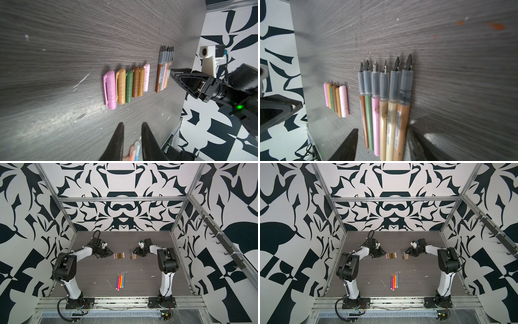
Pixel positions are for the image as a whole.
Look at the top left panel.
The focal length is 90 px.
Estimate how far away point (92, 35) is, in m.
0.11
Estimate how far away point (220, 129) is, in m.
0.58
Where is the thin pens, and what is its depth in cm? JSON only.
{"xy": [162, 77], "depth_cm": 26.3}
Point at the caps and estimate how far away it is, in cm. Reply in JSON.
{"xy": [129, 86], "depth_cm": 16.3}
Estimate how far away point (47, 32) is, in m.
0.08
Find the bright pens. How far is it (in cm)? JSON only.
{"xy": [133, 153], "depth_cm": 23.2}
